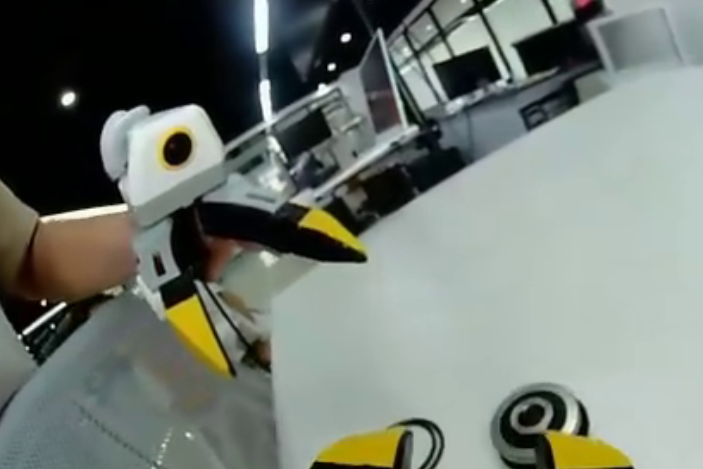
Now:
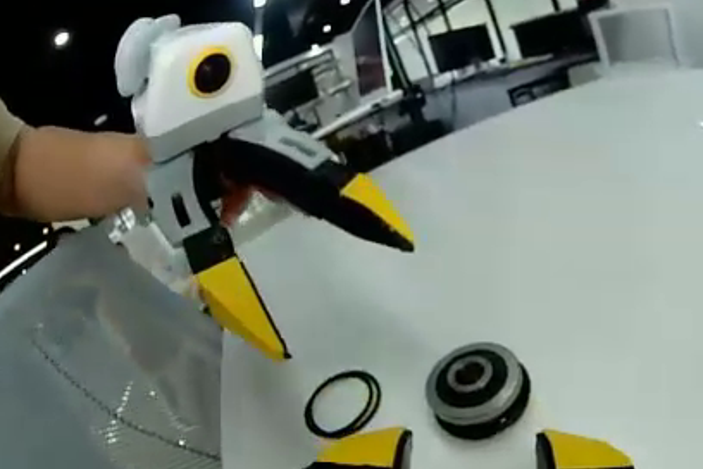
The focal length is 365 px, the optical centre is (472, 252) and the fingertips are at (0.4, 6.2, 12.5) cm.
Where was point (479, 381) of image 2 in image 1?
[542, 422]
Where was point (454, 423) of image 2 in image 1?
[518, 462]
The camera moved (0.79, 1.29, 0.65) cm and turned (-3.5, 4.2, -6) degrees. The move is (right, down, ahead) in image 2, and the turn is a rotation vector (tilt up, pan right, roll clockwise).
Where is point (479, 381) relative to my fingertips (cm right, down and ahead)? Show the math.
In image 1: (542, 422)
Lens distortion: too large to triangulate
Depth by eye ≈ 14.0 cm
Right of the camera ≈ 0.3 cm
Down from the camera ≈ 5.2 cm
Offset = (right, down, depth) − fingertips = (0.3, 5.2, 14.0) − (0.4, 6.2, 12.5) = (-0.1, -1.0, 1.5) cm
Between the fingers? maybe
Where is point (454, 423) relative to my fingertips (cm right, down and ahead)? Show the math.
In image 1: (518, 462)
Lens distortion: too large to triangulate
Depth by eye ≈ 13.7 cm
Right of the camera ≈ -0.8 cm
Down from the camera ≈ 6.9 cm
Offset = (right, down, depth) − fingertips = (-0.8, 6.9, 13.7) − (0.4, 6.2, 12.5) = (-1.2, 0.7, 1.2) cm
Between the fingers? maybe
